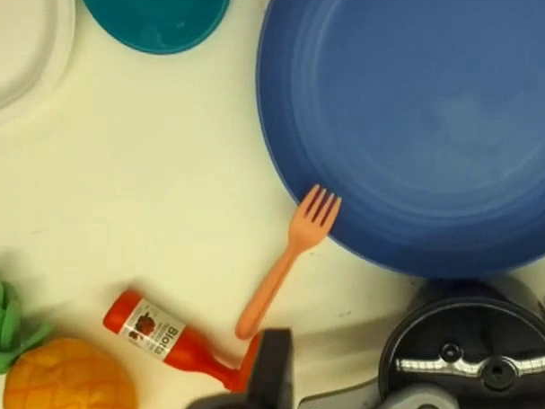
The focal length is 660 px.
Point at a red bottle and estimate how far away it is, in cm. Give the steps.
Pixel: (139, 319)
Edges: (165, 363), (188, 326)
Size in the image = sqrt((188 - 165)**2 + (363 - 326)**2) = 44 px
Physical size ~ 3.1 cm
Distance = focal length * physical size / size in the image = 660 * 3.1 / 44 = 46.5 cm
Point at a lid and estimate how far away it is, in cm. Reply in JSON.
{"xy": [474, 346], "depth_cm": 41.6}
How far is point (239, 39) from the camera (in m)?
0.435
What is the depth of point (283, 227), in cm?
48.2
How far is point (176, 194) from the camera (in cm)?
47.6
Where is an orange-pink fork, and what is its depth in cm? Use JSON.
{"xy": [319, 209], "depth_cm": 44.0}
